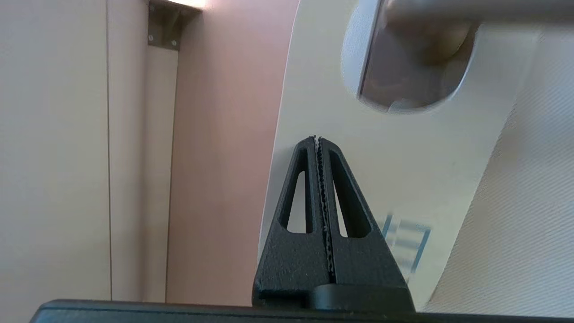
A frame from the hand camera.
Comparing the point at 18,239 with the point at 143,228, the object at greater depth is the point at 143,228.
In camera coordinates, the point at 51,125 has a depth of 34.5 centimeters.
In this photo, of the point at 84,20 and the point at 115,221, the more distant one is the point at 115,221.
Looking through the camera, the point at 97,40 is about 35.8 centimeters away.
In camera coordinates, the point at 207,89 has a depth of 39.1 centimeters.
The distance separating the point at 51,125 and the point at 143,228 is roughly 20.4 centimeters.
